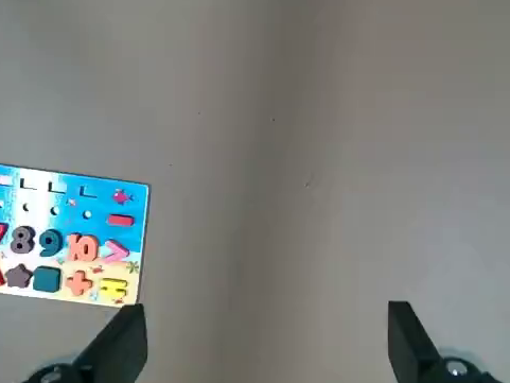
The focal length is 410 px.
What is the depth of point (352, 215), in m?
0.582
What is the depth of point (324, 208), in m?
0.581
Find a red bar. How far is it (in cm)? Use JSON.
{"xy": [116, 220], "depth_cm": 57.1}
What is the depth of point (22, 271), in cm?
57.2
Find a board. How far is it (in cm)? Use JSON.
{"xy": [45, 233], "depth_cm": 56.9}
